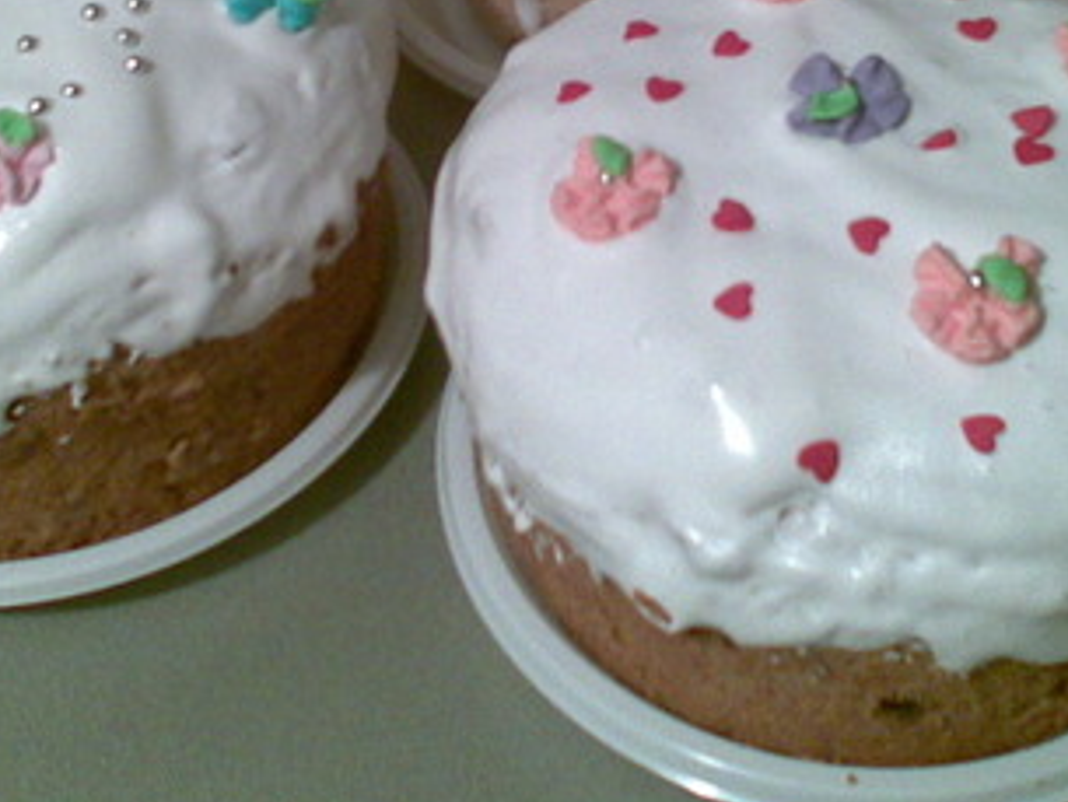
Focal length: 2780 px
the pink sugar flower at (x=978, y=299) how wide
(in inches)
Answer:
about 0.9 in
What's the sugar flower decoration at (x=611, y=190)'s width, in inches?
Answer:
about 1.0 in
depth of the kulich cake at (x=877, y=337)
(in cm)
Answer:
about 51.7 cm
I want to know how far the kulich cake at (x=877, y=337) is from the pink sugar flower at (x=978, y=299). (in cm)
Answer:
about 2.0 cm
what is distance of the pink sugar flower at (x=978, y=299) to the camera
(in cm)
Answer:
about 51.3 cm
